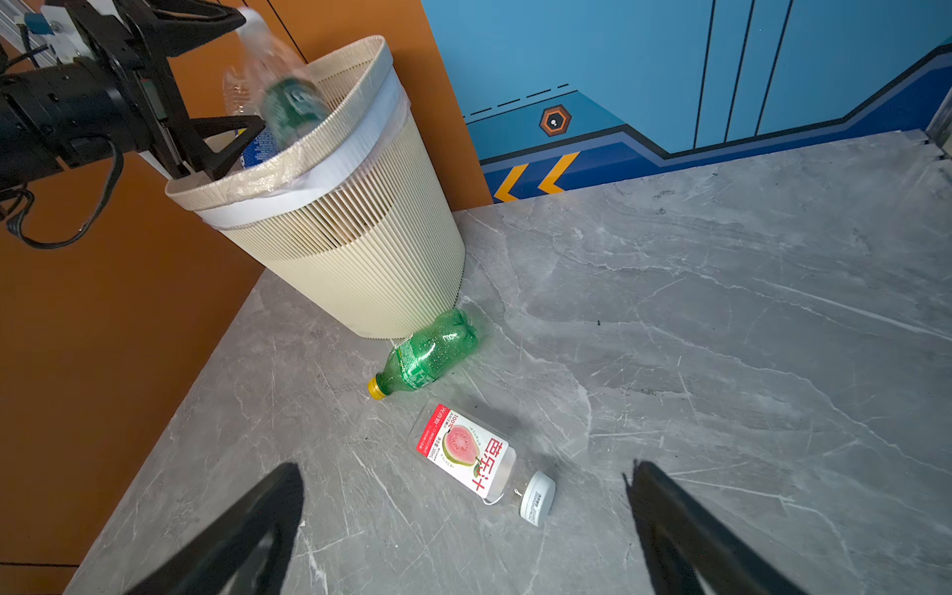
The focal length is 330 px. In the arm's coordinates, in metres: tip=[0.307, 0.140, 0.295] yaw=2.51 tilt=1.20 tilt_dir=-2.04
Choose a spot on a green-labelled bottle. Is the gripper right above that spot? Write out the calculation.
Green-labelled bottle: pixel (288, 103)
Where the gripper would land: (582, 553)
Error right in the picture ≈ -0.167 m
Error up in the picture ≈ 0.315 m
Picture right, in the arm's axes = (cos(yaw), sin(yaw)) = (cos(2.51), sin(2.51)) = (-0.807, 0.590)
Picture up, in the arm's axes = (-sin(yaw), cos(yaw)) = (-0.590, -0.807)
Move = error right × picture right + error up × picture up = -0.167 × (-0.807, 0.590) + 0.315 × (-0.590, -0.807) = (-0.051, -0.353) m
Goal = tip + move = (0.307, 0.140) + (-0.051, -0.353) = (0.256, -0.213) m
Distance to move = √((-0.051)² + (-0.353)²) = 0.357 m
Lined up (within 0.02 m)? 0.357 ≥ 0.02, so no
